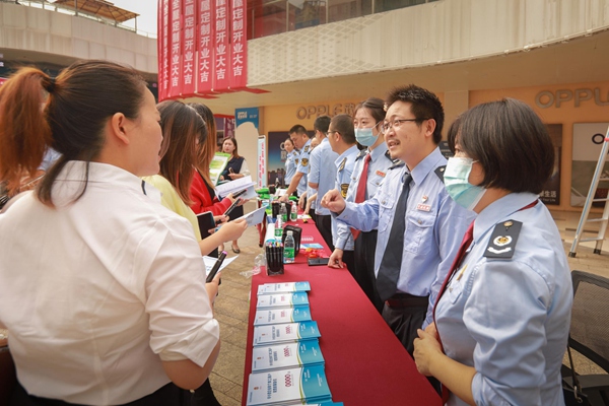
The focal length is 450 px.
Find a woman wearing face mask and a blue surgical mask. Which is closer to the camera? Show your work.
Woman wearing face mask: pixel (367, 189), depth ≈ 213.2 cm
Blue surgical mask: pixel (462, 183), depth ≈ 101.4 cm
Compare the depths: 101.4 < 213.2
Closer to the camera: blue surgical mask
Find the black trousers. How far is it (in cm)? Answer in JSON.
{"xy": [366, 267], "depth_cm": 196.4}
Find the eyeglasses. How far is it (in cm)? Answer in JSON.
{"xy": [395, 124], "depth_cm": 152.5}
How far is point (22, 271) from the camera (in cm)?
77.5
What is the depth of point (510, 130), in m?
0.928
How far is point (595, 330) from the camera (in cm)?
121.4
